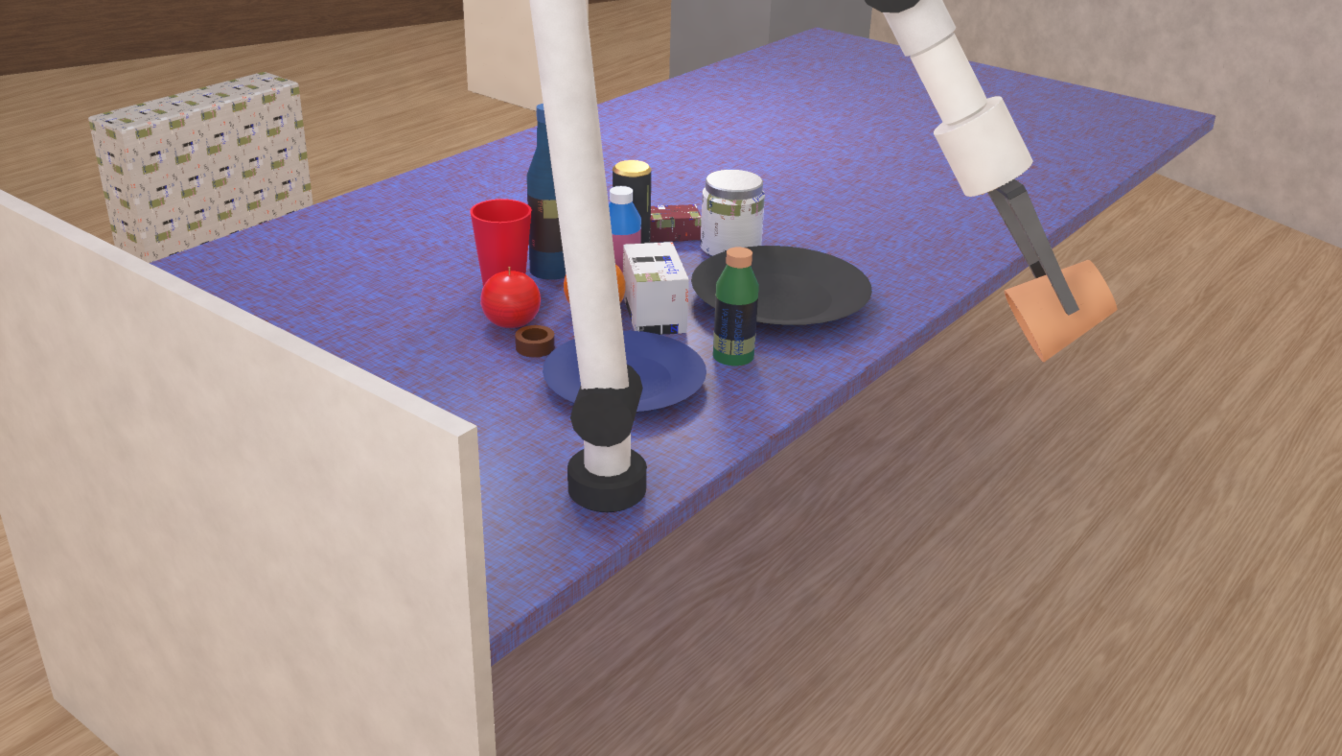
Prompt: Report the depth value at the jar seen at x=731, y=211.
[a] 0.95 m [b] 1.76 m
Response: [b] 1.76 m

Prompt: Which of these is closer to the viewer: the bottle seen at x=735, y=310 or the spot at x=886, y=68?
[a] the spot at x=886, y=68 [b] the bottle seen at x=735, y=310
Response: [b] the bottle seen at x=735, y=310

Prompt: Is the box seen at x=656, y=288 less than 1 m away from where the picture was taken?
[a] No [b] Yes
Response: [a] No

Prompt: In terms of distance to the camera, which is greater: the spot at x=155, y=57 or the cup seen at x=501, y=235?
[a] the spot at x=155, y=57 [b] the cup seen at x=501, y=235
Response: [a] the spot at x=155, y=57

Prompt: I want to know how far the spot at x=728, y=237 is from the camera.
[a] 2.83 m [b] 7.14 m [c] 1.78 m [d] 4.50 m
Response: [c] 1.78 m

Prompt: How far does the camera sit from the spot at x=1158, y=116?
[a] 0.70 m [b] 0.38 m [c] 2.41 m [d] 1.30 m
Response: [c] 2.41 m

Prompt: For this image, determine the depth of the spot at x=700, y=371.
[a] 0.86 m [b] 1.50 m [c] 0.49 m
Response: [b] 1.50 m

